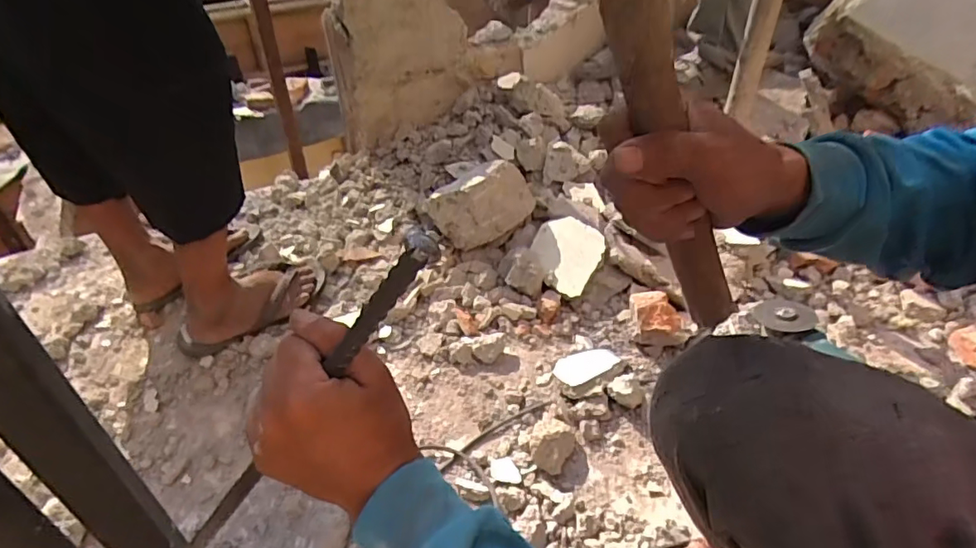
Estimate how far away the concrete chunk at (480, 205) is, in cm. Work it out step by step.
Endpoints: (438, 229), (525, 179)
Real size ≈ 19.1 cm
Size in pixels = √((525 - 438)² + (229 - 179)²) = 100 px
Focal length ≈ 550 px
Depth = focal length · real size / size in pixels = 550 · 19.1 / 100 = 105.0 cm
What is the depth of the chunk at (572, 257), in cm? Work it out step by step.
Endpoints: (583, 222), (546, 285)
Real size ≈ 13.3 cm
Size in pixels = √((583 - 546)² + (285 - 222)²) = 73 px
Depth = focal length · real size / size in pixels = 550 · 13.3 / 73 = 100.2 cm
